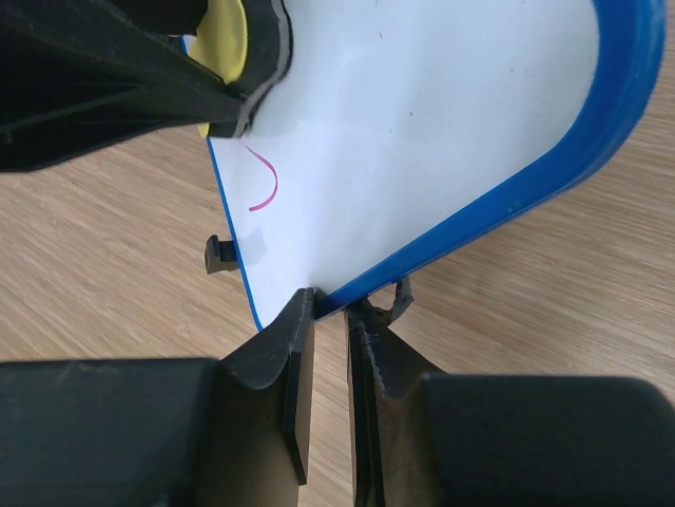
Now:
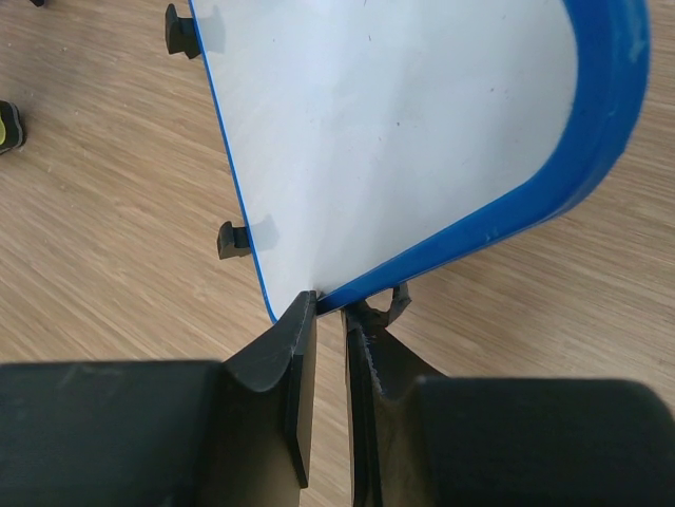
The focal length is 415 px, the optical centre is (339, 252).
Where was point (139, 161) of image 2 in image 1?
[127, 197]
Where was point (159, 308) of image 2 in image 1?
[145, 344]
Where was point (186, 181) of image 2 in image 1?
[171, 217]
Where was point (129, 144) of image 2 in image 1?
[117, 180]
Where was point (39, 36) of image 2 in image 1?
hidden
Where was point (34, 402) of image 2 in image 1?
on the gripper
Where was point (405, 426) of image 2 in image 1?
on the gripper
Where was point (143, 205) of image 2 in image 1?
[130, 241]
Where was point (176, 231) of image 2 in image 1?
[161, 267]
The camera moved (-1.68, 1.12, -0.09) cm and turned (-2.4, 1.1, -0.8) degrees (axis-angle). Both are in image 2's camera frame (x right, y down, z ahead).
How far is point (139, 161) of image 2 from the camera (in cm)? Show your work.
Match in image 1: (127, 197)
Lens distortion: small
Corrected for the turn = (127, 197) rotated by (2.4, -1.1, 0.8) degrees = (116, 175)
Shift in x = 116 - 139 = -23 px
Pixels from centre = 116 - 339 = -223 px
Depth = (focal length * move right - pixels from centre * move ahead) / shift = (415 * (-1.68) - (-223) * (-0.09)) / (-23) = (-697.2 - 20.07) / (-23) = -717.27 / (-23) = 31.2 cm
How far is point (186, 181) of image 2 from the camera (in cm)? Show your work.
Match in image 1: (171, 217)
Lens distortion: small
Corrected for the turn = (171, 217) rotated by (2.4, -1.1, 0.8) degrees = (161, 197)
Shift in x = 161 - 186 = -25 px
Pixels from centre = 161 - 339 = -178 px
Depth = (focal length * move right - pixels from centre * move ahead) / shift = (415 * (-1.68) - (-178) * (-0.09)) / (-25) = (-697.2 - 16.02) / (-25) = -713.22 / (-25) = 28.5 cm
